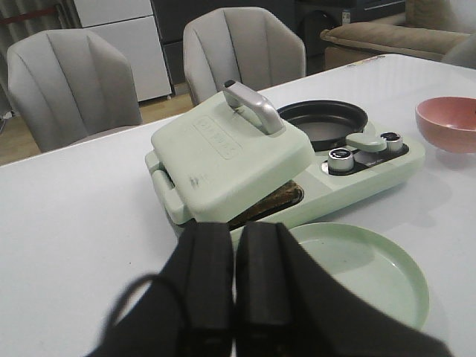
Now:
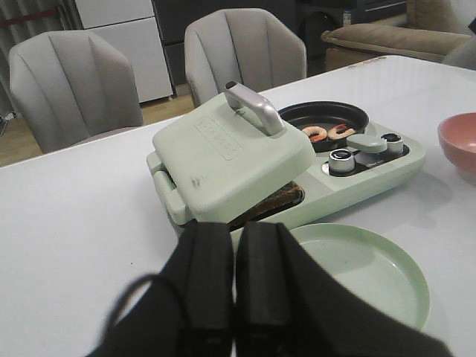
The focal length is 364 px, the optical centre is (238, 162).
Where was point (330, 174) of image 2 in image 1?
[329, 173]
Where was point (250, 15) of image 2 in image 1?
[249, 14]
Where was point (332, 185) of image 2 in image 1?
[331, 184]
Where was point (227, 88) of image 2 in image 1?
[225, 86]
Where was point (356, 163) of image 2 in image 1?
[355, 163]
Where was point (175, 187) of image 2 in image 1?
[173, 186]
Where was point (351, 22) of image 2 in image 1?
[350, 21]
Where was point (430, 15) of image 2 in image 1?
[429, 13]
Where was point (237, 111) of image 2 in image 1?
[236, 109]
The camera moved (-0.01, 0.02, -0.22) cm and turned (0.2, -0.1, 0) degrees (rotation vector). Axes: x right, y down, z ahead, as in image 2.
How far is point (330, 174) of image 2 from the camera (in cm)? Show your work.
Same point in image 1: (329, 173)
Lens distortion: small
With the camera's turn undone = (329, 173) rotated by (-0.2, 0.1, 0) degrees = (330, 174)
Disparity in x = 330 − 330 = 0 px, too small to triangulate
Depth ≈ 48.9 cm
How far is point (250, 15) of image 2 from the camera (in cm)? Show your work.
Same point in image 1: (249, 14)
Lens distortion: small
With the camera's turn undone = (249, 14) rotated by (-0.2, 0.1, 0) degrees = (250, 15)
Disparity in x = 250 − 250 = 0 px, too small to triangulate
Depth ≈ 140.8 cm
